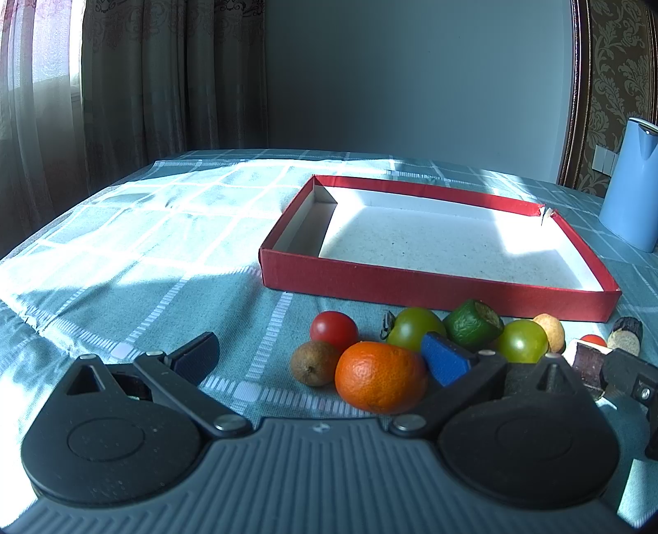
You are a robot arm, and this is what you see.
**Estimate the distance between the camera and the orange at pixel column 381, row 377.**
12.6cm

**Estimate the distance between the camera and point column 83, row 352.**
15.5cm

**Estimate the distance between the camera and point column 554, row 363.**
7.8cm

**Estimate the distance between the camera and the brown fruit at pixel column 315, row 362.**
14.7cm

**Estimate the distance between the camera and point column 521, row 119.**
85.7cm

